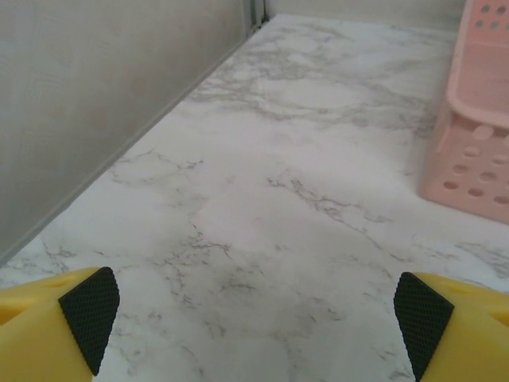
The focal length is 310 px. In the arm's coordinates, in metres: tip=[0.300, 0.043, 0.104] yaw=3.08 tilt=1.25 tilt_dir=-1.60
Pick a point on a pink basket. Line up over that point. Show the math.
Pink basket: at (467, 167)
Spot straight below the gripper: (269, 366)
Gap right in the image ~ 0.121 m
Gap up in the image ~ 0.095 m
Image right, in the arm's axes = (cos(yaw), sin(yaw)) = (cos(3.08), sin(3.08)) = (-0.998, 0.062)
Image up, in the arm's axes = (-sin(yaw), cos(yaw)) = (-0.062, -0.998)
Move = gap right * image right + gap up * image up = 0.121 * (-0.998, 0.062) + 0.095 * (-0.062, -0.998) = (-0.127, -0.087) m
Goal = tip + move = (0.300, 0.043) + (-0.127, -0.087) = (0.173, -0.044) m
Length of the move = sqrt((-0.127)**2 + (-0.087)**2) = 0.154 m
Lined up to begin with (within 0.02 m)? 0.154 >= 0.02, so no
